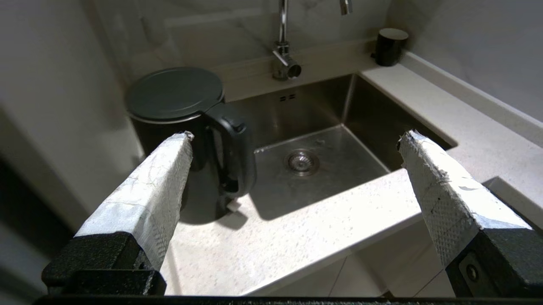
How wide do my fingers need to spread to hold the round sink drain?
111 millimeters
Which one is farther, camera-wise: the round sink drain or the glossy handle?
The round sink drain
